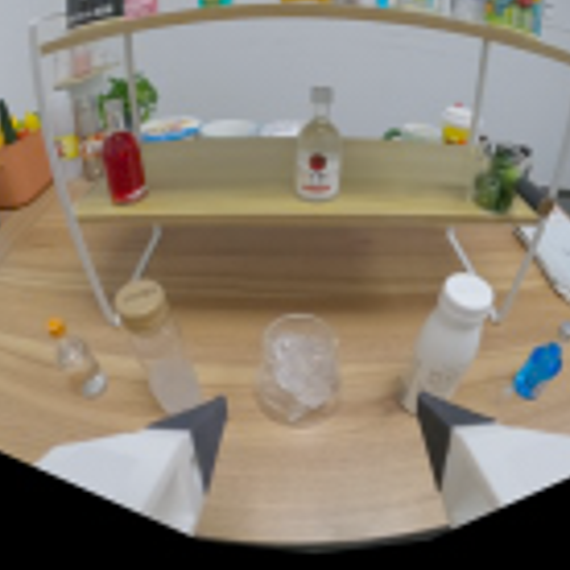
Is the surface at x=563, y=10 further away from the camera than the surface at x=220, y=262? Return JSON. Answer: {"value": true}
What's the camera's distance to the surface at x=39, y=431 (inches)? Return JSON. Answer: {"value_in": 11.5}
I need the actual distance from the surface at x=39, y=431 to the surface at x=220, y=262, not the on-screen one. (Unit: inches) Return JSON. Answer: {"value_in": 13.5}
